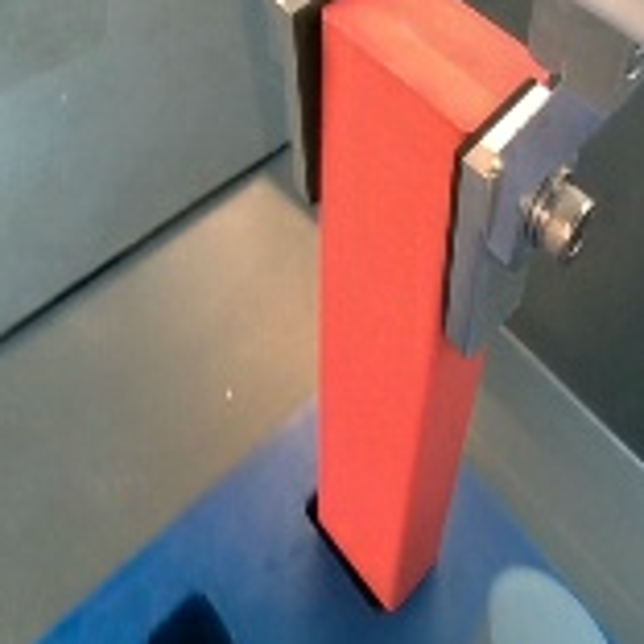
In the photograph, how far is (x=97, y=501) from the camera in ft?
0.976

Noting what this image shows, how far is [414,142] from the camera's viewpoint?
0.115 m

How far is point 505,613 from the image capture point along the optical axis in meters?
0.171

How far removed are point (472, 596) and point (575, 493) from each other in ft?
0.341

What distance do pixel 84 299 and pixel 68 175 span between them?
0.050 m

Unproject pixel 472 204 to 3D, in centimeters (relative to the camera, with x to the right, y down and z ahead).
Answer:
(2.6, -1.5, 10.8)

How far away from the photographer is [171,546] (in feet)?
0.771

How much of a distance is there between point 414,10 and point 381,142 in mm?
21

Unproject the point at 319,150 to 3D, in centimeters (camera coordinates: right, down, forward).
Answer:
(0.0, -2.7, 13.9)

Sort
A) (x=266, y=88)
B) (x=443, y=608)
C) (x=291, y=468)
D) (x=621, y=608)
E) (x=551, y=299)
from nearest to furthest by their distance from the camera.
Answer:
1. (x=443, y=608)
2. (x=291, y=468)
3. (x=621, y=608)
4. (x=551, y=299)
5. (x=266, y=88)

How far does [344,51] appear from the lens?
0.122 m

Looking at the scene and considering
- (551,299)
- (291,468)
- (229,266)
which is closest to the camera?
(291,468)

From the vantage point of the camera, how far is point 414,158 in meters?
0.117

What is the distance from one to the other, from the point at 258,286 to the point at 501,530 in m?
0.179

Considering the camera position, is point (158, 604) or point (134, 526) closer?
point (158, 604)

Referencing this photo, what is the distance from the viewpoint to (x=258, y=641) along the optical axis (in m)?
0.218

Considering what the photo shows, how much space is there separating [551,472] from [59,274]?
10.46 inches

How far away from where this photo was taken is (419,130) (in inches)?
4.47

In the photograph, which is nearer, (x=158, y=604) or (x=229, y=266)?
(x=158, y=604)

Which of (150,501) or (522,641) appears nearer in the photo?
(522,641)

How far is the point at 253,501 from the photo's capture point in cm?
24.4

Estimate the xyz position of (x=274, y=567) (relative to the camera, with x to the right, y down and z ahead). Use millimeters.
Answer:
(-17, 66, 231)

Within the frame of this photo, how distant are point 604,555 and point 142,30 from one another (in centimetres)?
32.5
